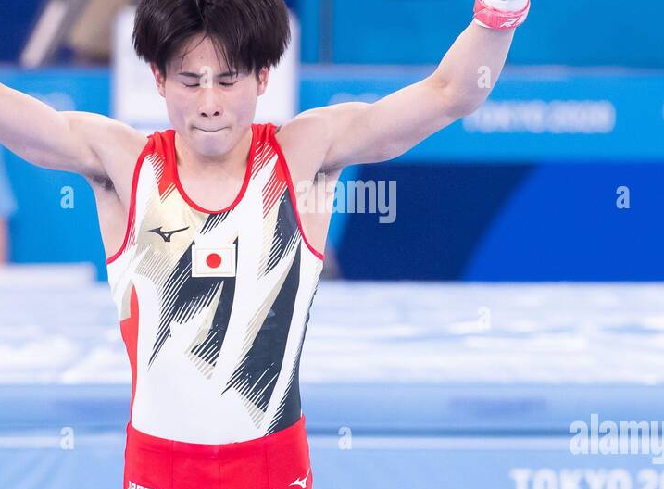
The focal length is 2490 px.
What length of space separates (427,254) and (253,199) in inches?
254

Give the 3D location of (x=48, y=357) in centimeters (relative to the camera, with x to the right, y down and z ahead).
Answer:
(-70, 28, 620)

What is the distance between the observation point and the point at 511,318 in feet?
24.7

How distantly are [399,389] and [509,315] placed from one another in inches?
81.9

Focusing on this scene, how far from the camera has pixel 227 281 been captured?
361cm

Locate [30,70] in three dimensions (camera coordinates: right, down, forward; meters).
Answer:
(-1.07, -0.62, 8.88)

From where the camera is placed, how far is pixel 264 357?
12.0 ft

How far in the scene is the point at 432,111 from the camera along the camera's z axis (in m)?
3.57

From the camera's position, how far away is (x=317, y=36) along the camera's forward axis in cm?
1393

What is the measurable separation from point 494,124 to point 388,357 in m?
3.06

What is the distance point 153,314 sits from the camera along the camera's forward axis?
3.65 meters

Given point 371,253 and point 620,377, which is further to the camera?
point 371,253

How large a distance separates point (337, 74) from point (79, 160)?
5.41 metres

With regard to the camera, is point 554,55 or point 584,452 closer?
point 584,452

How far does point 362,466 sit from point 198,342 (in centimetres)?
199

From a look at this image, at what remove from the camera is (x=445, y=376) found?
5768mm

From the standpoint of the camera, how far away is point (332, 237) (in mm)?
9977

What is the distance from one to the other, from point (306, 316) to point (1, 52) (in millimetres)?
10379

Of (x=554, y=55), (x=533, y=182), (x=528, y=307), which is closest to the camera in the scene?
(x=528, y=307)

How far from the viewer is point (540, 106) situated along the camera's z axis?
917cm

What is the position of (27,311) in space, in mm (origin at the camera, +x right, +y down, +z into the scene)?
(-919, 202, 7521)

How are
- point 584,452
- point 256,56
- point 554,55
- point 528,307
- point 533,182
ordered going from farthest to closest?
1. point 554,55
2. point 533,182
3. point 528,307
4. point 584,452
5. point 256,56

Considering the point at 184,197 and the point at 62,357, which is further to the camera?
the point at 62,357
